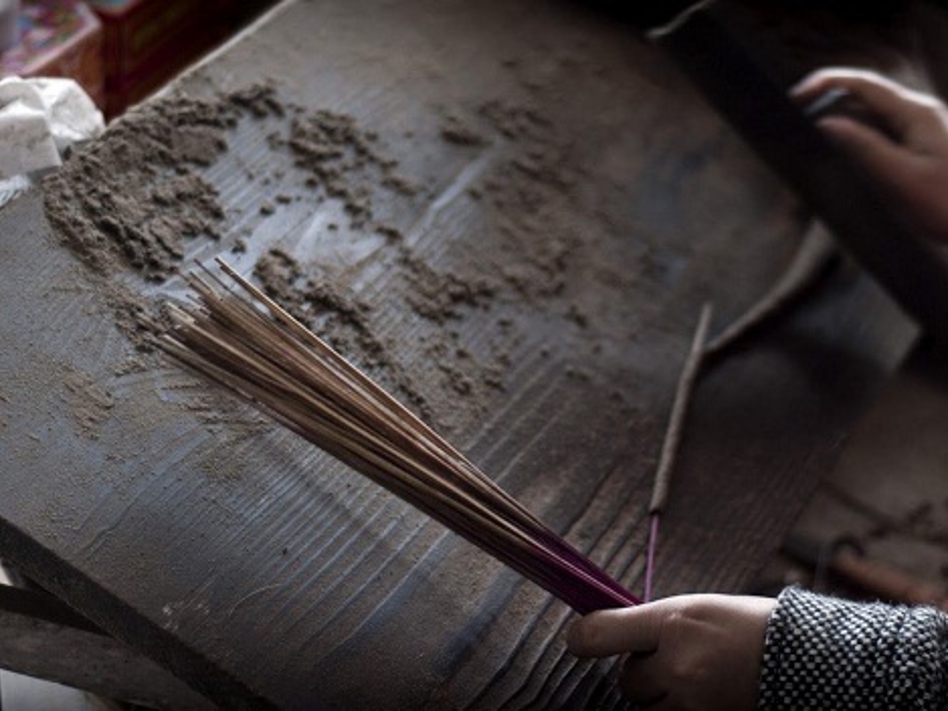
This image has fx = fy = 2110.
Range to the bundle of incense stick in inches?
41.0 inches

